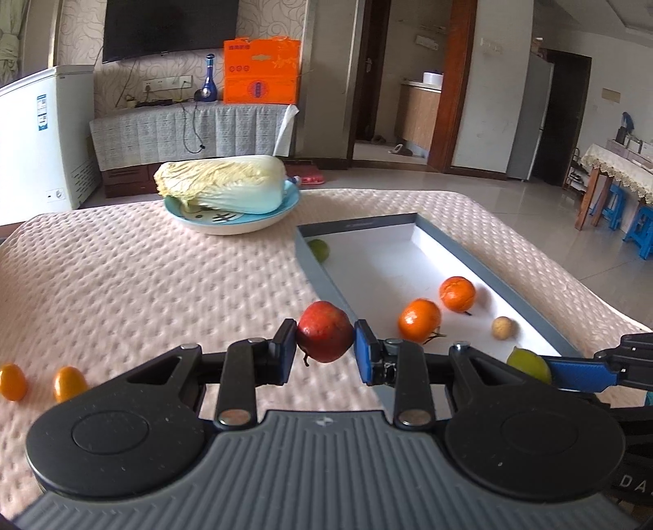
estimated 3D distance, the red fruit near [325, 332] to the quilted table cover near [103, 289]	28.0 centimeters
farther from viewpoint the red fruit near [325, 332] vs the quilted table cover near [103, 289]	the quilted table cover
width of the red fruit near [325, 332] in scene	2.8 centimeters
